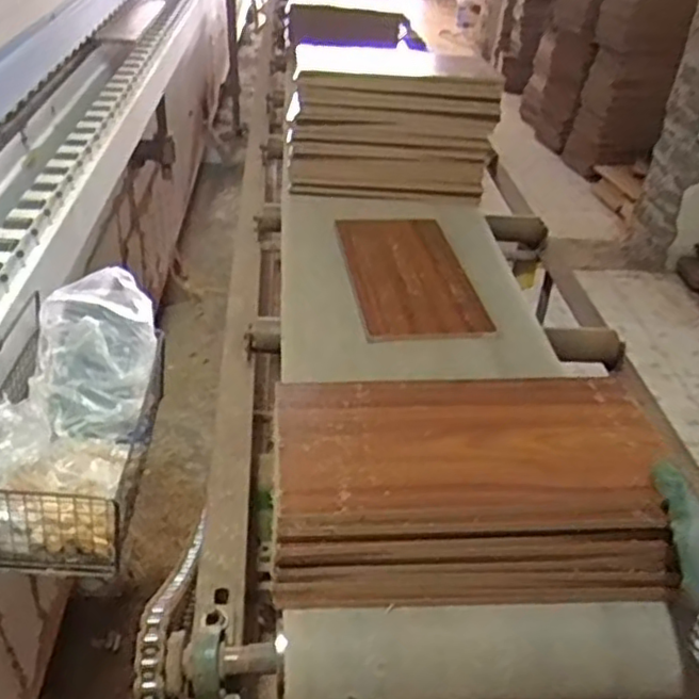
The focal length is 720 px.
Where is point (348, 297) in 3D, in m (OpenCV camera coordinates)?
(-0.001, -0.085, 1.189)

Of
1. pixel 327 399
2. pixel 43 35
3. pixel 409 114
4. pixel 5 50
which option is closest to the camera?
pixel 327 399

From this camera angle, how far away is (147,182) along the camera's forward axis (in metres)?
1.98

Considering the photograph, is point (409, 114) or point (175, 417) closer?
point (409, 114)

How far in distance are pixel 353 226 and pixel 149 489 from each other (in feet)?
2.82

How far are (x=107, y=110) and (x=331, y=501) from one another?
2.656ft

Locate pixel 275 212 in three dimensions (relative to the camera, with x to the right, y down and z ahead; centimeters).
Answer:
(-15.1, -27.8, 146.4)

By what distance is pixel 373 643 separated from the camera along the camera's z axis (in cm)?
65.1

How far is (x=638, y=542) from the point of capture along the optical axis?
2.205 feet

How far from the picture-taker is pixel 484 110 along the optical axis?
4.589ft

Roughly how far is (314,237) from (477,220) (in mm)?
350

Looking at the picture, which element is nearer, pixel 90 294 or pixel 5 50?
pixel 90 294

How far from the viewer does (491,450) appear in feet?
2.35

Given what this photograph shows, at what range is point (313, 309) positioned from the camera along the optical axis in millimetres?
1155

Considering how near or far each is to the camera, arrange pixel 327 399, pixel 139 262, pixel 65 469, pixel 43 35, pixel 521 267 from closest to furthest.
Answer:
pixel 65 469 < pixel 327 399 < pixel 43 35 < pixel 521 267 < pixel 139 262

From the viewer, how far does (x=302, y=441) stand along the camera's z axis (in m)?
0.70

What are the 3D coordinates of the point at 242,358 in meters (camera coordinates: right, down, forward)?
(-0.170, 0.014, 1.141)

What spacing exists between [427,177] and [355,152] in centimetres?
15.8

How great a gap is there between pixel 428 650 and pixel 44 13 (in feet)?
3.70

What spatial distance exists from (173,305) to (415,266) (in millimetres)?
1401

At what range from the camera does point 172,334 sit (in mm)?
2379

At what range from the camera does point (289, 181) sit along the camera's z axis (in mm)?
1536

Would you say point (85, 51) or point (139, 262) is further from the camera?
point (139, 262)
